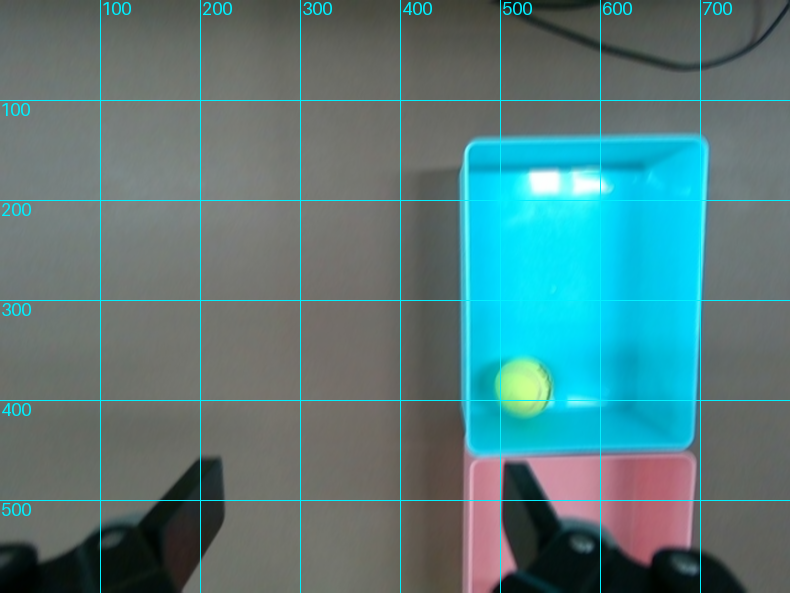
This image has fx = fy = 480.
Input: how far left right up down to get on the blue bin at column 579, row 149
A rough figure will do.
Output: Right by 204 mm; up by 176 mm
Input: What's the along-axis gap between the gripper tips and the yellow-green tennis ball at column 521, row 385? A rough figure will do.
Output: Approximately 364 mm
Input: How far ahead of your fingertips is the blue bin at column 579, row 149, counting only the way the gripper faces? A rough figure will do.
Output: Approximately 354 mm
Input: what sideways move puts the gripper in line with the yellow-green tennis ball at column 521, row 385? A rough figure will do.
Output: Right by 153 mm
